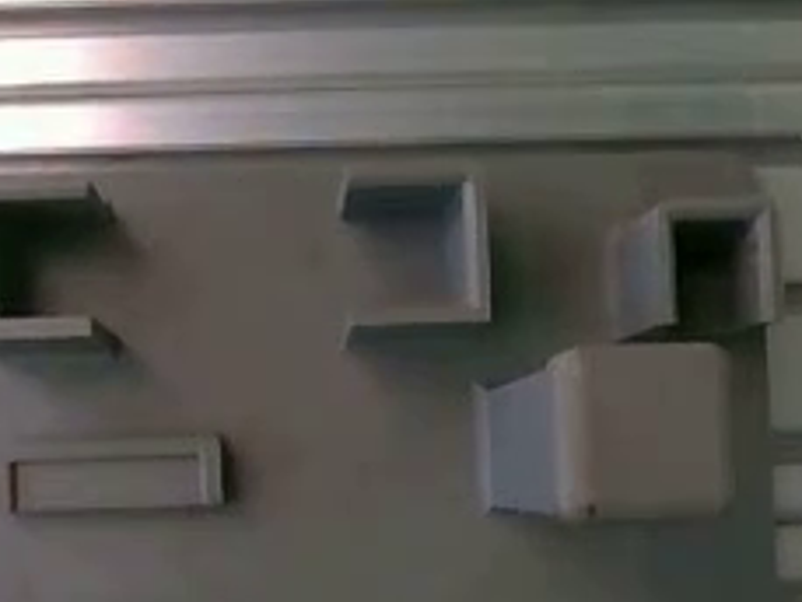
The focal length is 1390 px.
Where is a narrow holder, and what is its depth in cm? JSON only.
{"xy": [698, 257], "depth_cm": 35.0}
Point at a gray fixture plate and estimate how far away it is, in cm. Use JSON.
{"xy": [190, 362], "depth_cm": 36.3}
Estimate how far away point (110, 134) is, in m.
0.371
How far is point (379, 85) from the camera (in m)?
0.369
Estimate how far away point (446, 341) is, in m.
0.362
